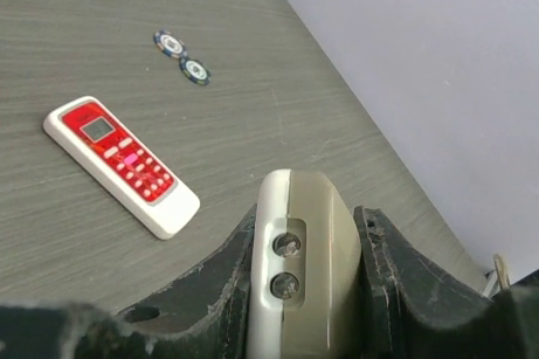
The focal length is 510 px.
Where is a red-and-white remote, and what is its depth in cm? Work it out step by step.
Pixel: (83, 126)
Edges: (62, 106), (185, 224)
Size in pixels = sqrt((185 - 62)^2 + (224 - 106)^2) = 170 px
Real size: about 13.3 cm
Depth = focal length * real size / size in pixels = 510 * 13.3 / 170 = 39.9 cm
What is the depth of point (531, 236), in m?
0.811
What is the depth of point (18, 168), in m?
0.354
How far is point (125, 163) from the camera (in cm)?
40.4
